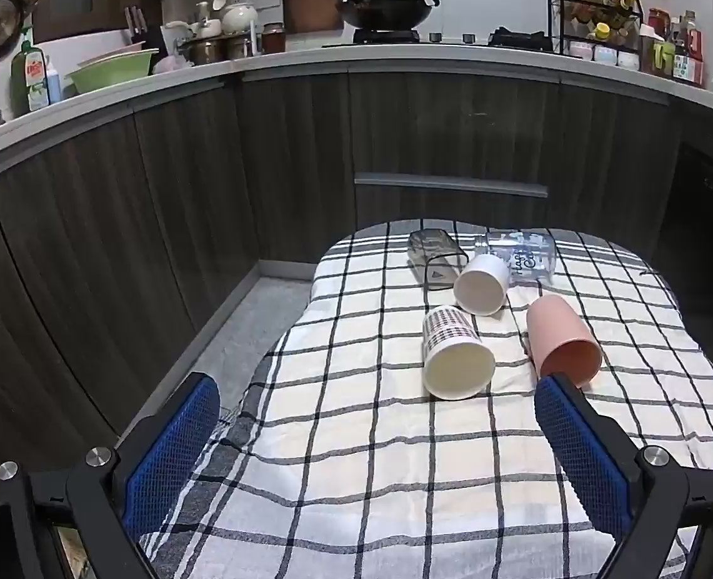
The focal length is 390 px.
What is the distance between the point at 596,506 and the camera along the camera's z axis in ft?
0.213

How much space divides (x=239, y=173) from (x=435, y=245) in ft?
2.882

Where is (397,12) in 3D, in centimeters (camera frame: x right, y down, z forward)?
(12.0, -89.1, 100.1)

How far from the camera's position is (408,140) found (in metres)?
1.041

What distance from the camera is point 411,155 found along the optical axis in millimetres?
1064

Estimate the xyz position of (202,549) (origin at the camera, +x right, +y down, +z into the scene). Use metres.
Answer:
(-0.126, 0.210, 0.238)

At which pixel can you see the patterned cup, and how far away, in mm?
(453, 351), 354 mm

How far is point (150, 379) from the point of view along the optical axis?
0.887m

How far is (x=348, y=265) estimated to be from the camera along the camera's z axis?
614mm

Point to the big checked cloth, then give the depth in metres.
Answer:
(381,498), 0.293 metres

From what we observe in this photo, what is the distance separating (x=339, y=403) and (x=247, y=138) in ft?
3.397

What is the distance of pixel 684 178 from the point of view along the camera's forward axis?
751 mm

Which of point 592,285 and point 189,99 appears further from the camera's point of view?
point 189,99

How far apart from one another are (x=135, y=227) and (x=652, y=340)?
1019mm

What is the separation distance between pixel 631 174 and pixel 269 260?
4.215 ft

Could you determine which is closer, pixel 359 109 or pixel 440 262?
pixel 440 262

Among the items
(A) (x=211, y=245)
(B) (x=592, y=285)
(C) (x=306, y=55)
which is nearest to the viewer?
(B) (x=592, y=285)

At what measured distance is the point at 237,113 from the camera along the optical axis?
1.110m

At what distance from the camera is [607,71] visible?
29.16 inches
